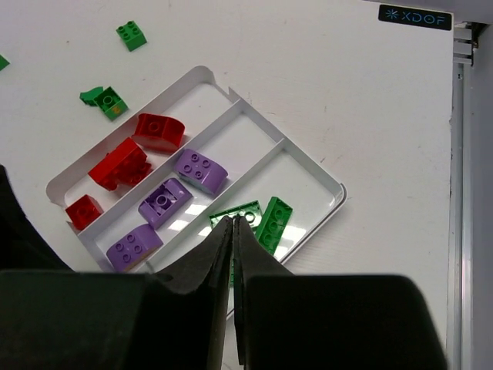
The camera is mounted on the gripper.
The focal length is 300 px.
If the green lego near column 131, row 34 should be pushed away from the green brick near column 276, row 216, do the fingers go on its left or right side in the camera image? Answer in JSON.
Answer: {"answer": "right"}
From the camera's viewpoint, on which side of the green brick near column 276, row 216 is the green lego near column 131, row 34 located: right or left? Answer in JSON.
Answer: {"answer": "left"}
